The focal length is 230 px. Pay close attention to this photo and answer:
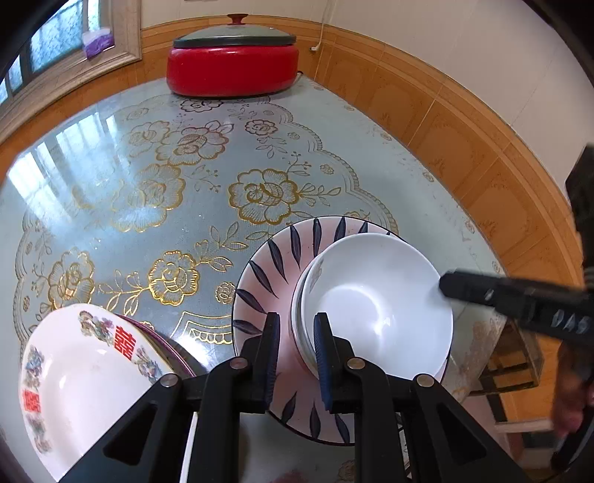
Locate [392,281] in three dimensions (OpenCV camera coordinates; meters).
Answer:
(0.077, 0.018, 0.169)

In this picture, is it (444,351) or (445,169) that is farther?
(445,169)

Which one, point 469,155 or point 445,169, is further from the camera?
point 445,169

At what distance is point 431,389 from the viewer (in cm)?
5.9

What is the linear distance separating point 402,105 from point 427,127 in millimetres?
194

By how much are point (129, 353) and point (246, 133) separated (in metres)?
0.350

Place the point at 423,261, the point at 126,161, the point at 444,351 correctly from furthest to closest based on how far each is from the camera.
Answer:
the point at 126,161 → the point at 423,261 → the point at 444,351

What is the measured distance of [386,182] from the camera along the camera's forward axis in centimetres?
34.4

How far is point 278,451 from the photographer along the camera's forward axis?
13.7cm

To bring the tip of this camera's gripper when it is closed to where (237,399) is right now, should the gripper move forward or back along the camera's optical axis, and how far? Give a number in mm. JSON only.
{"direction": "back", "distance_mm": 66}

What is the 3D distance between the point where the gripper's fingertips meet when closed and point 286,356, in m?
0.053

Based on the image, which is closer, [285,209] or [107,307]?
[107,307]

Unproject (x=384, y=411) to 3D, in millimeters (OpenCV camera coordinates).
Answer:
(26, 45, 53)

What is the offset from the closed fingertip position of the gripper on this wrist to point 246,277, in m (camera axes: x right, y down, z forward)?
(-0.033, -0.022, 0.023)

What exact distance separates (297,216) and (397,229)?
0.140m

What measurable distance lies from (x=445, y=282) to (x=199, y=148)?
347mm

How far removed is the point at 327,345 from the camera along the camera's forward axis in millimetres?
90

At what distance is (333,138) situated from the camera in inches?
14.83

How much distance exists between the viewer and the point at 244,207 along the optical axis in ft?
0.837

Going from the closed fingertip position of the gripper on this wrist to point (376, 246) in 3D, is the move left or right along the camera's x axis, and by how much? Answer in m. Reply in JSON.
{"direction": "right", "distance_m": 0.060}

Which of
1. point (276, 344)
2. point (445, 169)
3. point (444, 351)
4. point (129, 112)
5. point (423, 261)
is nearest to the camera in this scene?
point (276, 344)

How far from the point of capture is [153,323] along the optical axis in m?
0.170

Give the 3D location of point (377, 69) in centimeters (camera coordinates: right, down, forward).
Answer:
(47.2, -108.4, 91.5)

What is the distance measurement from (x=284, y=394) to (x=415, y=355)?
9.9 cm

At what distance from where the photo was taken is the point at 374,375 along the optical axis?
6.9 cm

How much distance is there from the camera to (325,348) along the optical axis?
0.292 feet

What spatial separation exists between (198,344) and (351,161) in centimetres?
34.2
